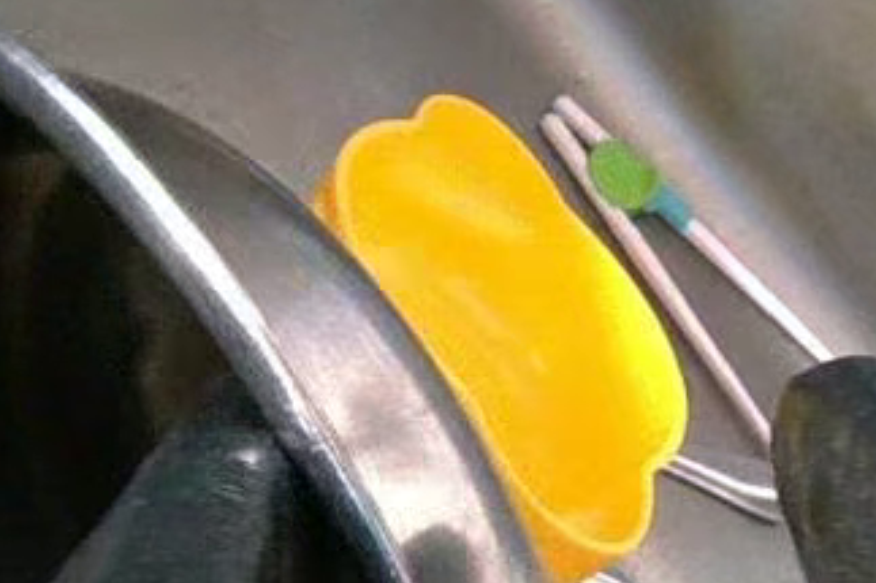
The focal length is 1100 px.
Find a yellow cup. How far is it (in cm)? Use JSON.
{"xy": [524, 321], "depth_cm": 27.7}
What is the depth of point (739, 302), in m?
0.359
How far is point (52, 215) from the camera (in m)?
0.156
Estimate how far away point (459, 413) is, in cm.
9.3
